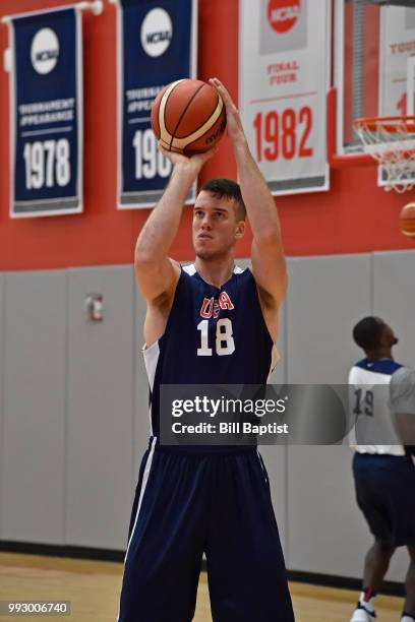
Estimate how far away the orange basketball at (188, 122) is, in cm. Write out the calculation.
Endpoints: (188, 78), (188, 157)
Physical span ≈ 26.1 cm
Span in the image = 157 - 78 = 79 px
Focal length ≈ 2030 px
Depth = focal length * physical span / span in the image = 2030 * 26.1 / 79 = 670.7 cm
